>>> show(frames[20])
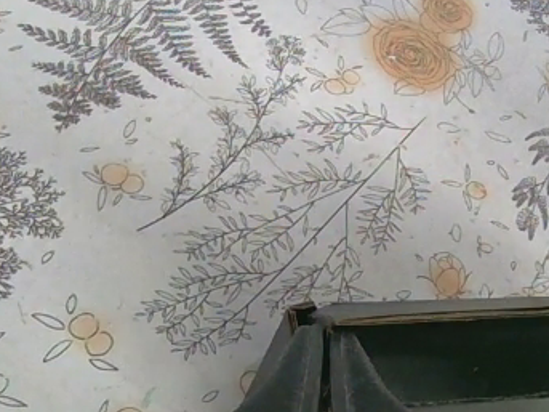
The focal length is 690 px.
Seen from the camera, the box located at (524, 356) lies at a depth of 157 millimeters.
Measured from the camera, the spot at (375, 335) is 145 millimeters away.
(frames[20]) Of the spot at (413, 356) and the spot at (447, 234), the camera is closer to the spot at (413, 356).
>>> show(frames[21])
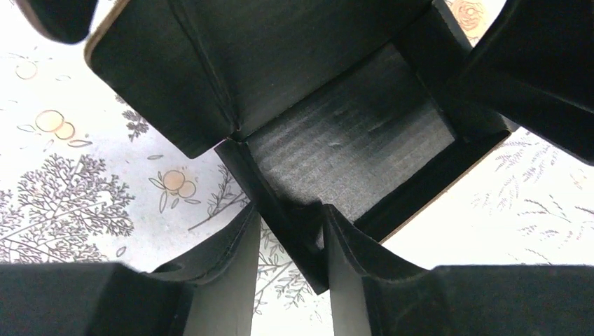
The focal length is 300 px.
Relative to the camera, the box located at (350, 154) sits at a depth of 160 millimeters.
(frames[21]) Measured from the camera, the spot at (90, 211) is 138 millimeters away.
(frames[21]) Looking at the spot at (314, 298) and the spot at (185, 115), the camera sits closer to the spot at (185, 115).
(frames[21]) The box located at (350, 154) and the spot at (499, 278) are 129 millimeters apart.
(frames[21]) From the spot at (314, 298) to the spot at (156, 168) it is 104 millimeters.
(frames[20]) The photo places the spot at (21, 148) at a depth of 263 millimeters.
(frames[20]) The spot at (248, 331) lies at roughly 242 millimeters from the camera.
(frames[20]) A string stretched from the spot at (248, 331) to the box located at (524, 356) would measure 109 millimeters.
